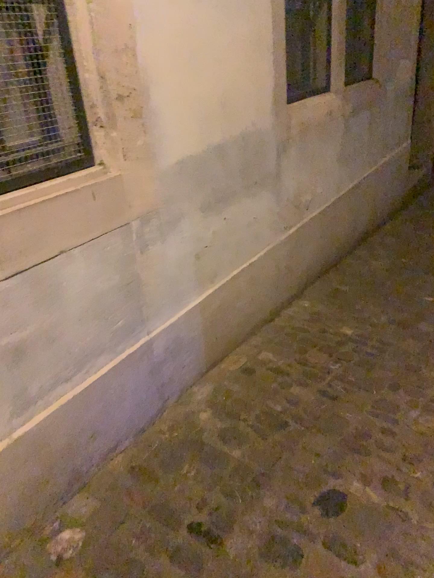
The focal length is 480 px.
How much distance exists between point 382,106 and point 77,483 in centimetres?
344

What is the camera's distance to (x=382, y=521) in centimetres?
141

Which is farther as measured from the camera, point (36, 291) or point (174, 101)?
point (174, 101)

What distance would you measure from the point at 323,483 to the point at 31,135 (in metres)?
1.39

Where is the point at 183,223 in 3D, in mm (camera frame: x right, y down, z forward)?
(-125, -225, 1823)

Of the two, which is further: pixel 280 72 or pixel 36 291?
pixel 280 72

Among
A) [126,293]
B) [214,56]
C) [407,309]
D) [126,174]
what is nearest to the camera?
[126,174]

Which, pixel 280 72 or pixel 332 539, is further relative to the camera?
pixel 280 72

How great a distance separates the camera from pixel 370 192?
3.80m

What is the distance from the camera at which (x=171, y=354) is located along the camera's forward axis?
189 cm

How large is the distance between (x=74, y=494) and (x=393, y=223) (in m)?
3.57

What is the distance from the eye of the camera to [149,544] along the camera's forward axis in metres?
1.39

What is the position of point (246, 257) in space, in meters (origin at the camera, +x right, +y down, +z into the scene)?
(0.14, -0.12, 2.27)

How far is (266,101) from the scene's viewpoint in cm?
220

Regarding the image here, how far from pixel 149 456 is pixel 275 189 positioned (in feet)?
4.61

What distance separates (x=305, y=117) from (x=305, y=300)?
1.02 m

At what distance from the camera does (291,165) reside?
8.30 feet

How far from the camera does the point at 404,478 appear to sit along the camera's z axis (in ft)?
5.06

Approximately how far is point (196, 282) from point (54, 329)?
2.34 ft

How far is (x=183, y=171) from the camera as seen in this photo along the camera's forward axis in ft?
5.80

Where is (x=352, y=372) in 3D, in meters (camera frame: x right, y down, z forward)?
(0.60, 0.40, 2.12)

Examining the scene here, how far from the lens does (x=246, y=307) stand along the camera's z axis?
235 centimetres

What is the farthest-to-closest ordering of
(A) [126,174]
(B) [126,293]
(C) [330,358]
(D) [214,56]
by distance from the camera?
(C) [330,358] → (D) [214,56] → (B) [126,293] → (A) [126,174]
